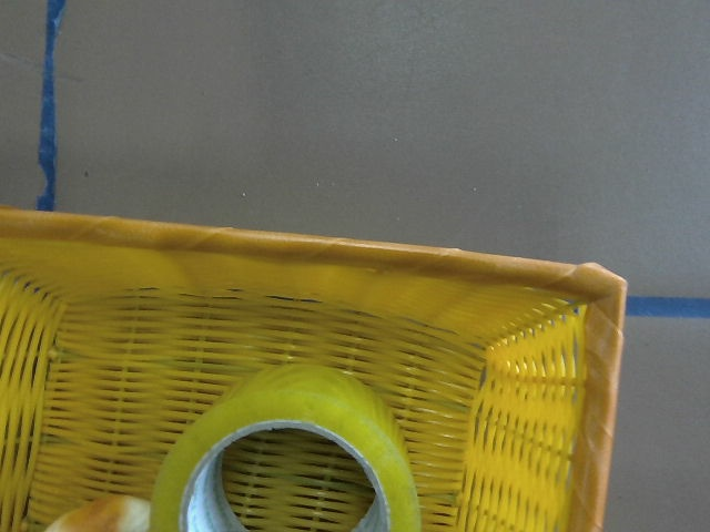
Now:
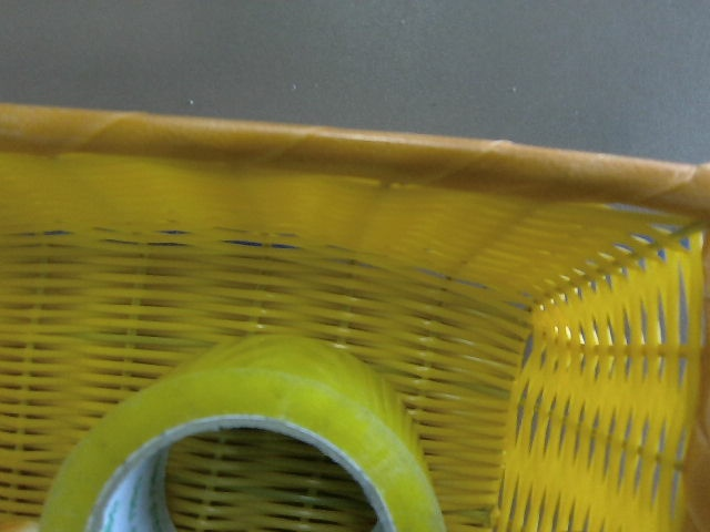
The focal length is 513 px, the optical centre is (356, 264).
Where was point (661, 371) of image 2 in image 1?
[563, 395]
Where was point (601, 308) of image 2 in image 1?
[528, 351]
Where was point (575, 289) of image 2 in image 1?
[513, 336]
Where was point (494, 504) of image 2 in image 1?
[459, 490]
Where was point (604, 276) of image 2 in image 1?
[529, 329]
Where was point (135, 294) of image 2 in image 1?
[202, 333]
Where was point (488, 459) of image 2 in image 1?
[455, 456]
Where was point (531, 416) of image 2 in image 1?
[484, 425]
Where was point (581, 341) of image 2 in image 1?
[517, 373]
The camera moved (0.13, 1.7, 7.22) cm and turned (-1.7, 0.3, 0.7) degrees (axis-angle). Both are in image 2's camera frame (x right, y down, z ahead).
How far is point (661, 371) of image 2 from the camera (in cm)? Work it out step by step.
Same point in image 1: (563, 395)
Lens distortion: small
Without the rotation = (563, 395) rotated by (1.7, -0.3, -0.7) degrees = (560, 376)
Shift in x = 560 − 661 = -101 px
Pixels from centre = 560 − 356 = 204 px
Depth = (focal length × move right − pixels from centre × move ahead) / shift = (513 × 0.13 − 204 × 7.22) / (-101) = (66.69 − 1472.88) / (-101) = -1406.19 / (-101) = 13.9 cm
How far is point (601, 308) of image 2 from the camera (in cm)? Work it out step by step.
Same point in image 1: (528, 351)
Lens distortion: small
Without the rotation = (528, 351) rotated by (1.7, -0.3, -0.7) degrees = (525, 333)
Shift in x = 525 − 601 = -76 px
Pixels from centre = 525 − 356 = 169 px
Depth = (focal length × move right − pixels from centre × move ahead) / shift = (513 × 0.13 − 169 × 7.22) / (-76) = (66.69 − 1220.18) / (-76) = -1153.49 / (-76) = 15.2 cm
